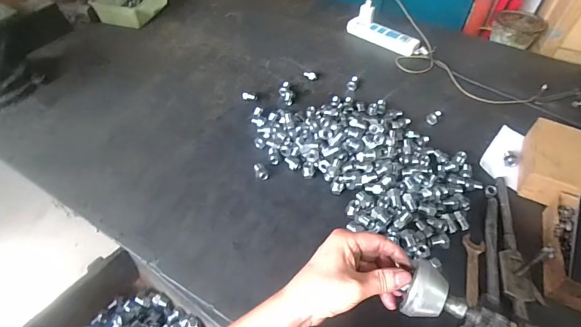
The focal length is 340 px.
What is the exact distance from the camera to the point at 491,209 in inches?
22.93

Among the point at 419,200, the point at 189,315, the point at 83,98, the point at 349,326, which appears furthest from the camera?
the point at 83,98

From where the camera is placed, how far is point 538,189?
58.4cm

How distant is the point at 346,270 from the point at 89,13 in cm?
75.8

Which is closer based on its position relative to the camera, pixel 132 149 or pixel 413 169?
pixel 413 169

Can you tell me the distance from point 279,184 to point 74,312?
1.361 ft

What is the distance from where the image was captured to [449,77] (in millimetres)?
831

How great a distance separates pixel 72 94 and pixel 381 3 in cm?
109.2

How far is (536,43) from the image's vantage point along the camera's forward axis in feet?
6.269

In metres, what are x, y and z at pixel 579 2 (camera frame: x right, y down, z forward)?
(1.495, -0.831, 1.697)

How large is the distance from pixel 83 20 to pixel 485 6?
2320 mm

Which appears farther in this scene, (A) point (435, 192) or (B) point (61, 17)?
(B) point (61, 17)

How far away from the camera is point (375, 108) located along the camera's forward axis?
0.716m

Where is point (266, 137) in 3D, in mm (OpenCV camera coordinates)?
(-49, -54, 691)

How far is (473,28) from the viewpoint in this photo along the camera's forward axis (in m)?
2.203

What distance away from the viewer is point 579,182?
1.830ft

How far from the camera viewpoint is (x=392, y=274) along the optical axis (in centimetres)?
32.4

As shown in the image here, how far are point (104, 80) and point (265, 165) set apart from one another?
1.357 feet

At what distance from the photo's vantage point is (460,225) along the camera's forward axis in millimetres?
559

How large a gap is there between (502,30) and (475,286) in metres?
1.967

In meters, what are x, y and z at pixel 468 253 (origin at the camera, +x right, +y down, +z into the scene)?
(0.276, 0.138, 0.532)

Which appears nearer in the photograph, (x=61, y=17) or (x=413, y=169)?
(x=413, y=169)

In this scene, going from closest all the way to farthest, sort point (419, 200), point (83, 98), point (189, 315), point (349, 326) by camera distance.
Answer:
point (349, 326) → point (419, 200) → point (189, 315) → point (83, 98)
